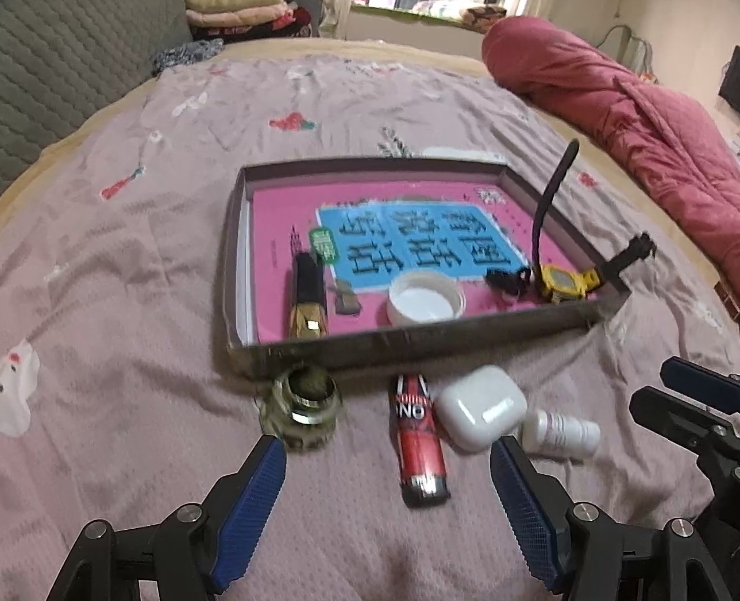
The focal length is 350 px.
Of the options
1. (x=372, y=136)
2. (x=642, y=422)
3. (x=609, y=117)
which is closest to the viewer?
(x=642, y=422)

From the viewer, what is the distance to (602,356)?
0.768 feet

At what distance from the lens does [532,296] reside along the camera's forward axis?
0.26m

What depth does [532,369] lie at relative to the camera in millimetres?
228

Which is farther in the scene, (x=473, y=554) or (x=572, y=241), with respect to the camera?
(x=572, y=241)

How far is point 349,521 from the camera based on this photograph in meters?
0.15

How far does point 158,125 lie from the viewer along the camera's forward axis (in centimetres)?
45.7

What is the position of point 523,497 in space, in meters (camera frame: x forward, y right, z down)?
(0.078, 0.041, 0.052)

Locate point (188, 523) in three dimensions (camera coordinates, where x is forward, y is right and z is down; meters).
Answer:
(0.063, -0.044, 0.050)

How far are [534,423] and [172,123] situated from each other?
0.63m

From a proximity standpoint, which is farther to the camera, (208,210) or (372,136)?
(372,136)

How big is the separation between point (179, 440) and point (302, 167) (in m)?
0.28

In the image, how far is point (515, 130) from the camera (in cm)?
60.5

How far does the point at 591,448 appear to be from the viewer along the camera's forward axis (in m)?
0.17

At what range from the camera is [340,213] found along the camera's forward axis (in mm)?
317

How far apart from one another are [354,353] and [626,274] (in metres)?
0.35

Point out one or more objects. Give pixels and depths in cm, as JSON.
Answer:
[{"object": "small white bottle", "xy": [561, 434], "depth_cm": 17.3}, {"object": "shallow tray", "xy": [426, 345], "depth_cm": 20.8}, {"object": "black-and-gold tube", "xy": [307, 299], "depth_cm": 20.7}, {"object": "round jar", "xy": [305, 408], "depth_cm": 16.3}, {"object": "bed", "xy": [127, 276], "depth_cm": 24.4}, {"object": "white lid", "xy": [426, 303], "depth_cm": 22.9}]

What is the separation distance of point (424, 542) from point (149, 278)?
267 mm
